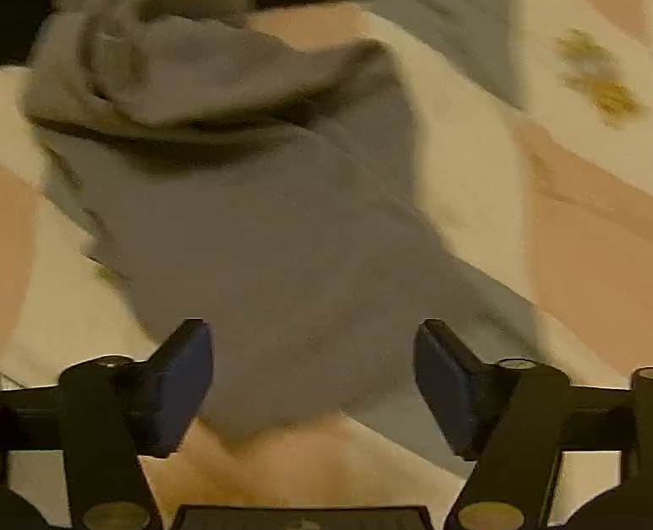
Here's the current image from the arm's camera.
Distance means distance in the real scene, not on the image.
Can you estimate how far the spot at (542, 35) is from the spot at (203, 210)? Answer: approx. 0.287 m
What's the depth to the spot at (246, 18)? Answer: approx. 0.402 m
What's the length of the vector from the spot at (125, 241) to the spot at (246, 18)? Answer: approx. 0.171 m
